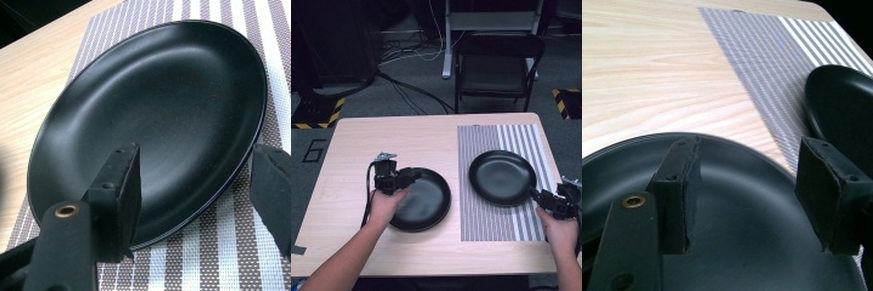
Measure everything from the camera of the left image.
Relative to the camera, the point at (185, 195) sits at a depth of 17.4 centimetres.
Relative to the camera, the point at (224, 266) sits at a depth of 14.8 centimetres.
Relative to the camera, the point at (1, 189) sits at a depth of 30.8 centimetres.
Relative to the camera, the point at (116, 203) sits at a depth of 7.4 centimetres.
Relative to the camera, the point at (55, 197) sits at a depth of 22.1 centimetres.
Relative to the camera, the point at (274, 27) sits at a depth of 22.1 centimetres.
